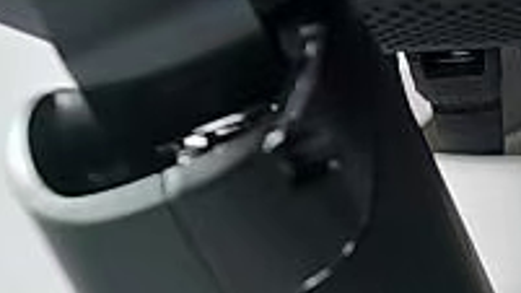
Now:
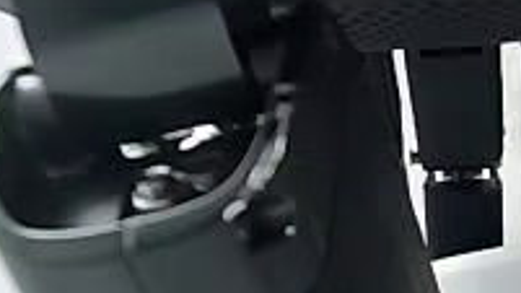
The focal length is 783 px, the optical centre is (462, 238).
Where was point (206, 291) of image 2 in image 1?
on the gripper
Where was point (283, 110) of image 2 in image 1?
on the gripper
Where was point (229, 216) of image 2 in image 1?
moved
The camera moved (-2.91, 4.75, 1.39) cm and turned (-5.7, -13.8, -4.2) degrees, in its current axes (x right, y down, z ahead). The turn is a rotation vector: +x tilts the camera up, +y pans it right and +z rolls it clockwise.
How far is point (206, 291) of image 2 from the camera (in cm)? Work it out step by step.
Same point in image 1: it moves with the camera, so can't triangulate
Depth ≈ 5.6 cm
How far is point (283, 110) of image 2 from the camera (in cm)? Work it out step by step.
Same point in image 1: it moves with the camera, so can't triangulate
Depth ≈ 5.8 cm
